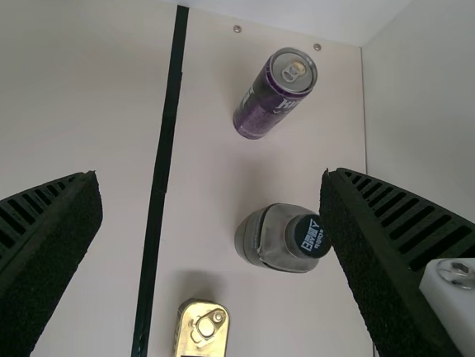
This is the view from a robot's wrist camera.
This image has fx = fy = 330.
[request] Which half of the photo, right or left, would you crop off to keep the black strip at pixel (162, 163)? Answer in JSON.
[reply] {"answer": "right"}
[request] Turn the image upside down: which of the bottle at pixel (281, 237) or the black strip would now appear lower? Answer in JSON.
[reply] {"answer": "the black strip"}
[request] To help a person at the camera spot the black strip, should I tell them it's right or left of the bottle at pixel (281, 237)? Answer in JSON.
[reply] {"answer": "left"}
